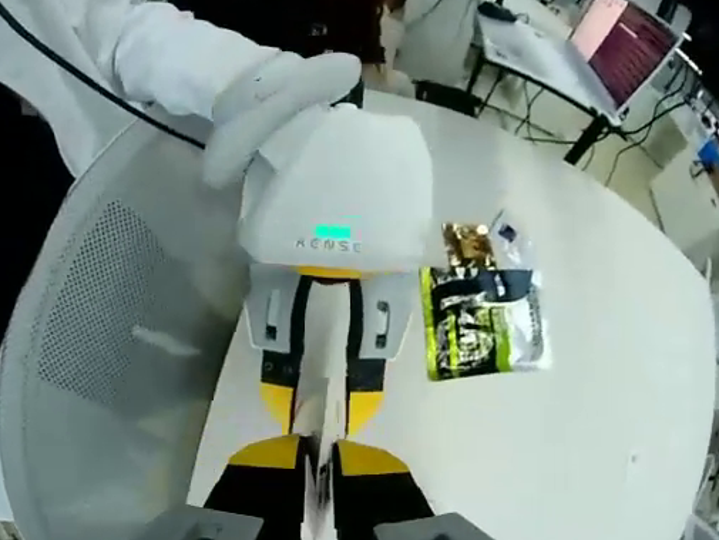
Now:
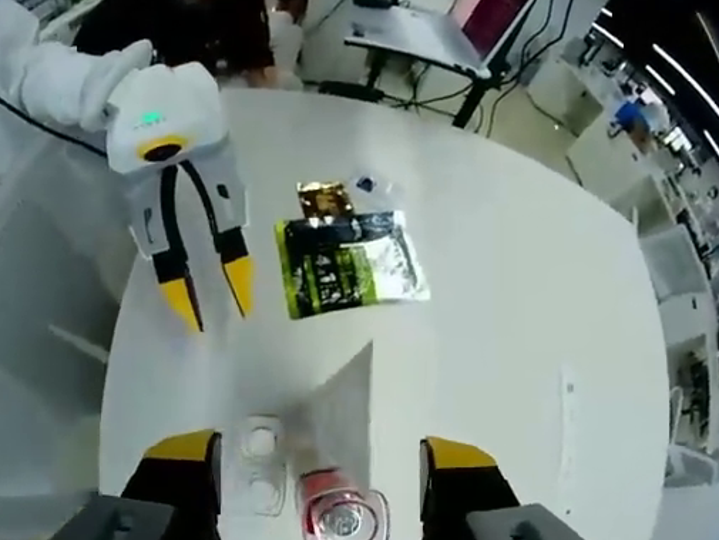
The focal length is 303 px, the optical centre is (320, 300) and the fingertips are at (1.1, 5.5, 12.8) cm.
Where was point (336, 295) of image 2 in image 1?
[474, 358]
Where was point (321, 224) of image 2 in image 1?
[466, 276]
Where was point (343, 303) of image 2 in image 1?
[478, 367]
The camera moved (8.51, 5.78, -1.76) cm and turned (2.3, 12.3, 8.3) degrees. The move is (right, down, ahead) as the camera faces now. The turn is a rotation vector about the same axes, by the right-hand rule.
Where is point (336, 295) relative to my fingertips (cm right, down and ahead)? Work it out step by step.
Match in image 1: (474, 358)
Lens distortion: too large to triangulate
Estimated depth ≈ 31.6 cm
Right of the camera = (x - centre x) * depth / focal length = (336 - 320) * 31.6 / 303 = 1.7 cm
Down from the camera = (y - centre y) * depth / focal length = (295 - 300) * 31.6 / 303 = -0.5 cm
From the fingertips = (right, down, depth) - fingertips = (1.7, -0.5, 31.6) - (1.1, 5.5, 12.8) = (0.6, -6.0, 18.8) cm
Between the fingers? no
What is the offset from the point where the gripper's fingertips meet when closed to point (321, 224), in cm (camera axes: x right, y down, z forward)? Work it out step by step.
Match in image 1: (466, 276)
Lens distortion: too large to triangulate
Estimated depth ≈ 34.5 cm
Right of the camera ≈ 0.0 cm
Down from the camera ≈ -8.9 cm
From the fingertips = (right, down, depth) - fingertips = (0.0, -8.9, 34.5) - (1.1, 5.5, 12.8) = (-1.1, -14.4, 21.7) cm
Between the fingers? no
